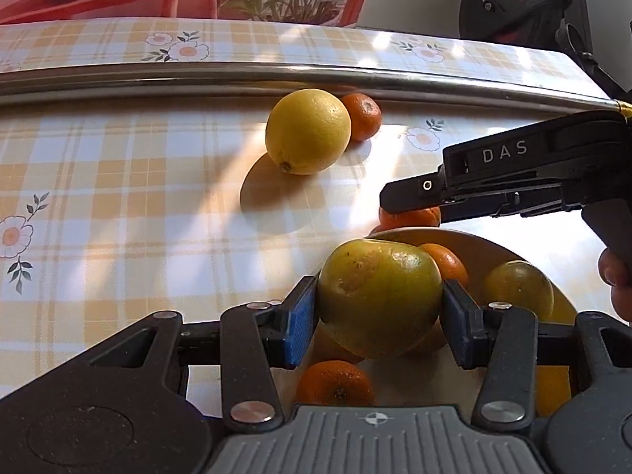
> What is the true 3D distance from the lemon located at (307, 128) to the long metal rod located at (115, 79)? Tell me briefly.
About 156 millimetres.
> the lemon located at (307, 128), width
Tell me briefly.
That'd be about 55 millimetres.
